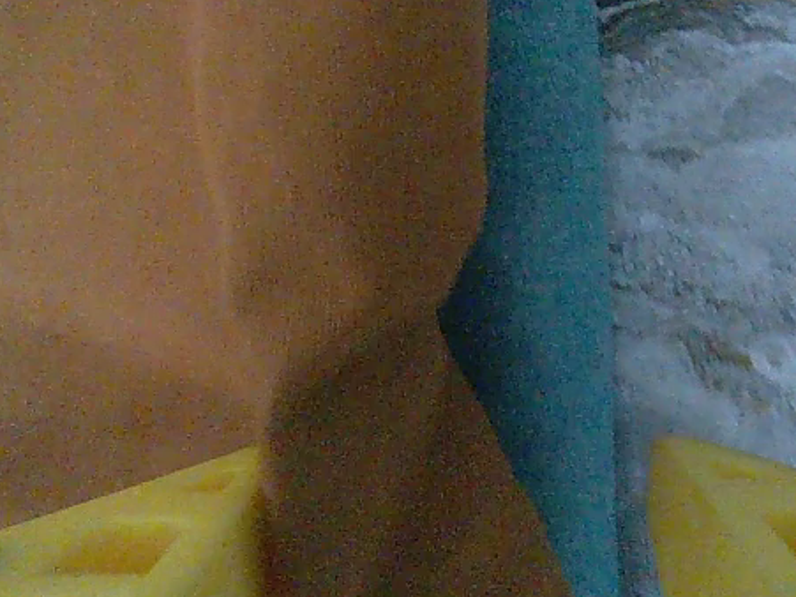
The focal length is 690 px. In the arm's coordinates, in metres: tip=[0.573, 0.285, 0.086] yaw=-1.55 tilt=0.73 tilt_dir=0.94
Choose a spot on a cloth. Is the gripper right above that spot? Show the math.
Cloth: at (526, 318)
Going straight down, the gripper lands at: (581, 411)
Offset right in the image ≈ -0.008 m
Offset up in the image ≈ 0.016 m
Image right, in the arm's axes = (cos(yaw), sin(yaw)) = (cos(-1.55), sin(-1.55)) = (0.021, -1.000)
Image up, in the arm's axes = (-sin(yaw), cos(yaw)) = (1.000, 0.021)
Move = offset right × image right + offset up × image up = -0.008 × (0.021, -1.000) + 0.016 × (1.000, 0.021) = (0.016, 0.008) m
Target = tip + move = (0.573, 0.285) + (0.016, 0.008) = (0.589, 0.293) m
Distance to move = √(0.016² + 0.008²) = 0.018 m
Lined up (within 0.02 m)? 0.018 < 0.02, so yes
